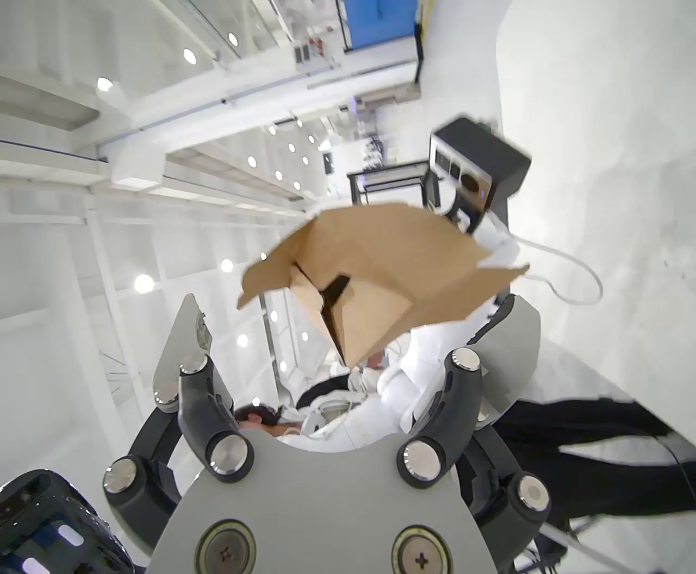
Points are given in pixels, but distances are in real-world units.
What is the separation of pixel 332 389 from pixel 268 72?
401.7 centimetres

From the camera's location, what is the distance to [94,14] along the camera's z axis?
2802 millimetres

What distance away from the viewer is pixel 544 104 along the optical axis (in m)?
0.37

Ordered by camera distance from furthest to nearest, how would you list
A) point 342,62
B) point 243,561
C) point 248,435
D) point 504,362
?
point 342,62
point 504,362
point 248,435
point 243,561

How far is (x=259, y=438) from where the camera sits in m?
0.06

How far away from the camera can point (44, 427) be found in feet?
9.55

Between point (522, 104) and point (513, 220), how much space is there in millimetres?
211

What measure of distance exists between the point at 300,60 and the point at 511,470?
14.475 feet

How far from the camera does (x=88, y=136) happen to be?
10.352 ft

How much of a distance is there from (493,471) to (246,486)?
70 mm

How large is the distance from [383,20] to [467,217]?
430.5 centimetres

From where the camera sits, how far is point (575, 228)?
1.132 feet

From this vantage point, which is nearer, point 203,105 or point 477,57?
point 477,57

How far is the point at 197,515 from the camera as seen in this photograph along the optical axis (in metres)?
0.05

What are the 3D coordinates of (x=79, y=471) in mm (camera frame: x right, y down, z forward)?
(-3155, 2472, 3029)

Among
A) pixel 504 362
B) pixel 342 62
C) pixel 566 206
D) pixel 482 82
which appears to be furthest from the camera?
pixel 342 62

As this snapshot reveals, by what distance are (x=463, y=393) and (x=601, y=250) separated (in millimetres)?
384

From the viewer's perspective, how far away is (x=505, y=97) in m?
0.47

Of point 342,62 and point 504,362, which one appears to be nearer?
point 504,362

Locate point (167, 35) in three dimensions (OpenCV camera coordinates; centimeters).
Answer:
(-237.4, -353.3, 359.4)

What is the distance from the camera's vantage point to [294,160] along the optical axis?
19.867 ft

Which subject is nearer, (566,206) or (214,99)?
(566,206)

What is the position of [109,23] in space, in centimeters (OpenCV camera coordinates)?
(-277.4, -319.7, 296.5)
